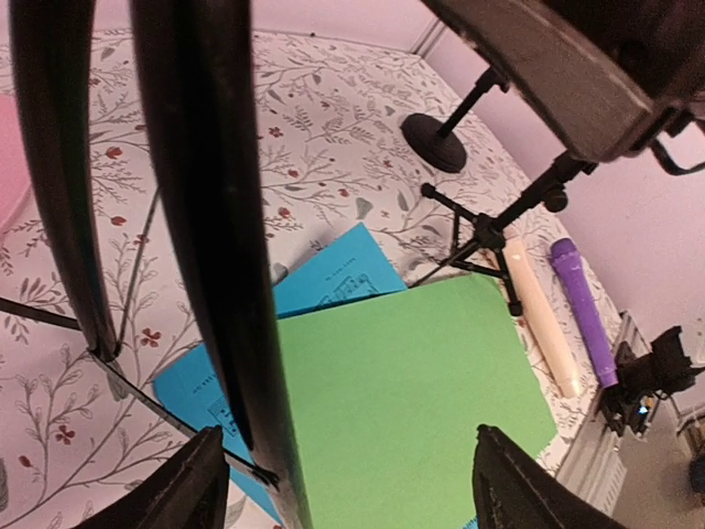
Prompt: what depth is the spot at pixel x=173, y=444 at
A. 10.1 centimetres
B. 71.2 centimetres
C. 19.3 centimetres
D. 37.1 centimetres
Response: C

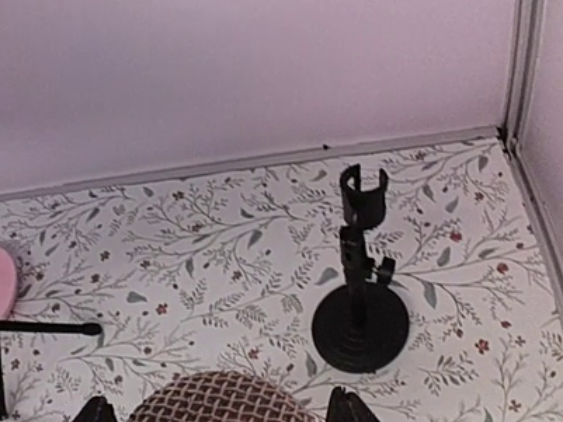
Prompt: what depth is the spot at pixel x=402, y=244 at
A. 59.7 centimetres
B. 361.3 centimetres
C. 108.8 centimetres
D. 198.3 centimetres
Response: A

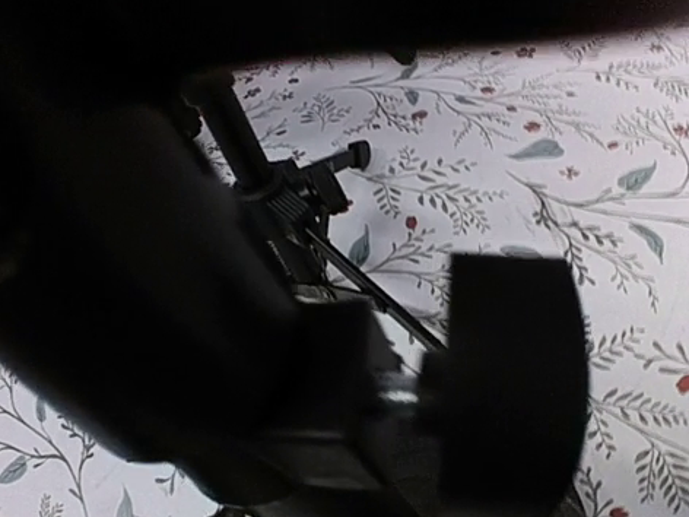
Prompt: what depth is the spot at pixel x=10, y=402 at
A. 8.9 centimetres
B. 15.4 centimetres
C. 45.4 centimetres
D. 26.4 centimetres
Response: D

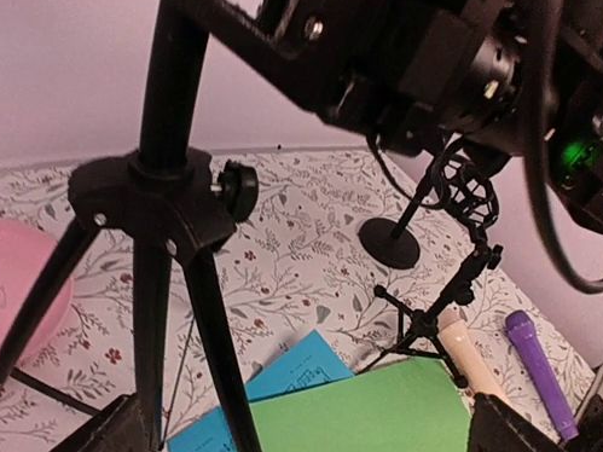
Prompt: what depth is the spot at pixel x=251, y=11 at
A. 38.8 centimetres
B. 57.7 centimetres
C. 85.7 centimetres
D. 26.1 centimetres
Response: B

